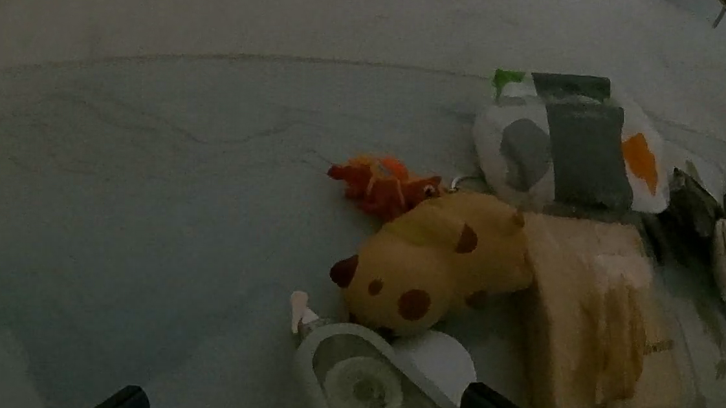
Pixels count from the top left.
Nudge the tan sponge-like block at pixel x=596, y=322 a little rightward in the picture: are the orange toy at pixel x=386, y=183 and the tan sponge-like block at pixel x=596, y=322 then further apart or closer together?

further apart

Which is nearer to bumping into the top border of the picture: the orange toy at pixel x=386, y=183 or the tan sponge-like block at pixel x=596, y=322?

the orange toy

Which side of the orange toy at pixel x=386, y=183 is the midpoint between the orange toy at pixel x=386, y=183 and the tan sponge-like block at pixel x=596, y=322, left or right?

right

